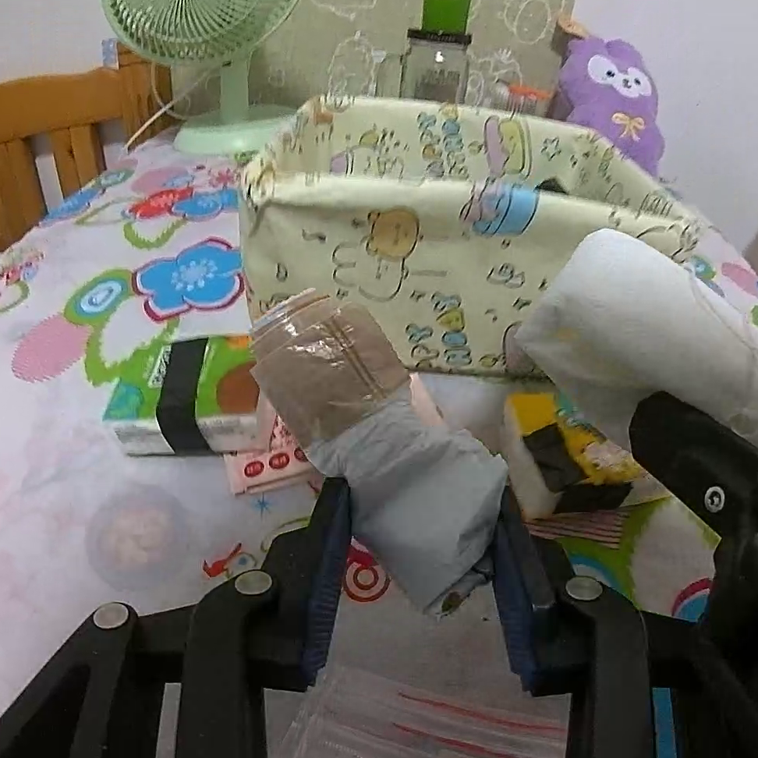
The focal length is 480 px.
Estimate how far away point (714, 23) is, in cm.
46.6
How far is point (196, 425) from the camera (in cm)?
17.2
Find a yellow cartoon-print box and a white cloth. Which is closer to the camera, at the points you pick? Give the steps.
Yellow cartoon-print box: pixel (441, 218), depth ≈ 17.2 cm
White cloth: pixel (424, 486), depth ≈ 11.4 cm
Comparison: 11.4 < 17.2
Closer: white cloth
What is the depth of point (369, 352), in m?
0.120
